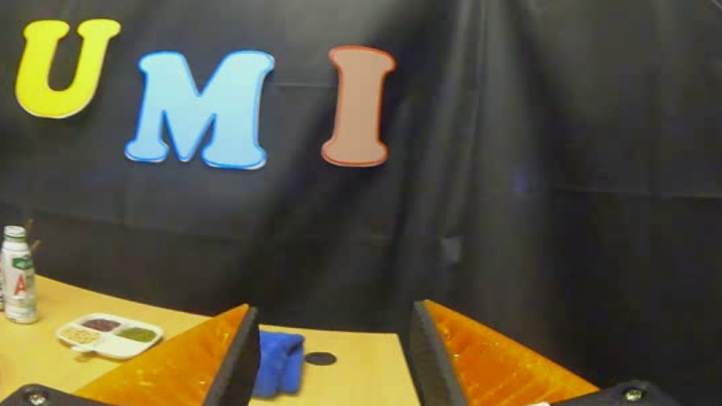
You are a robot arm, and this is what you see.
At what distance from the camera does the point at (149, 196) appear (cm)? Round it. 71
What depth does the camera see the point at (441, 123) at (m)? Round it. 0.70
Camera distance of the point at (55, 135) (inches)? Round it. 28
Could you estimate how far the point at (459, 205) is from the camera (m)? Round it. 0.73
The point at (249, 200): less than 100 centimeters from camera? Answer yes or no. Yes.
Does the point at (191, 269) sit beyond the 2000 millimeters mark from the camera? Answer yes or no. No.
